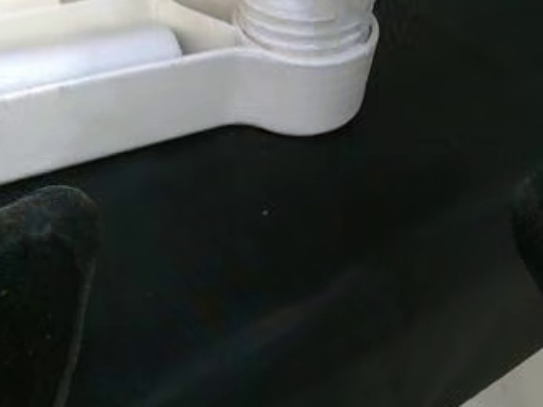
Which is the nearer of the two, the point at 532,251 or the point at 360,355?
the point at 532,251

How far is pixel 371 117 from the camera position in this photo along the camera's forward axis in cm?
25.6

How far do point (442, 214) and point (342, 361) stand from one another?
6.0 centimetres

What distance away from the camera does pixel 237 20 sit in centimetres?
22.4

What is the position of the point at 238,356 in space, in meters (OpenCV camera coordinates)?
(-0.009, 0.041, 0.188)

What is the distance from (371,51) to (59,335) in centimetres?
17.2

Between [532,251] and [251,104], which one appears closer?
[532,251]

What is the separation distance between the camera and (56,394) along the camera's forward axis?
0.268 feet

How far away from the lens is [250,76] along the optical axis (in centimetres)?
22.0

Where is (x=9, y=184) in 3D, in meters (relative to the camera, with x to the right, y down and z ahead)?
(-0.083, -0.006, 0.211)

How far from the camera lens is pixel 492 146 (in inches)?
9.89

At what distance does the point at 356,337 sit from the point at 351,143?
0.072 meters

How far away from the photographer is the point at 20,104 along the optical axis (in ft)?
0.611

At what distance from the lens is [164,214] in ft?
0.694

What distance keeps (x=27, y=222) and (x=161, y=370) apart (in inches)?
4.15

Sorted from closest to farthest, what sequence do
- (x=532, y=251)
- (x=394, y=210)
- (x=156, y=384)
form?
(x=532, y=251) < (x=156, y=384) < (x=394, y=210)

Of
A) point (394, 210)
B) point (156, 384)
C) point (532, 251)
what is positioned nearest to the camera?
point (532, 251)

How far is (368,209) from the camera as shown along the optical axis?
22.5 centimetres

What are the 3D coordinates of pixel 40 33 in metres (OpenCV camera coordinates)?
(-0.076, -0.056, 0.215)

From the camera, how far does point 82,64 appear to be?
210 mm

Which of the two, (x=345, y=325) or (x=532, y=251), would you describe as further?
(x=345, y=325)

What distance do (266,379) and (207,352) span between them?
0.019m

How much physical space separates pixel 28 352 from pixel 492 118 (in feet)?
0.742
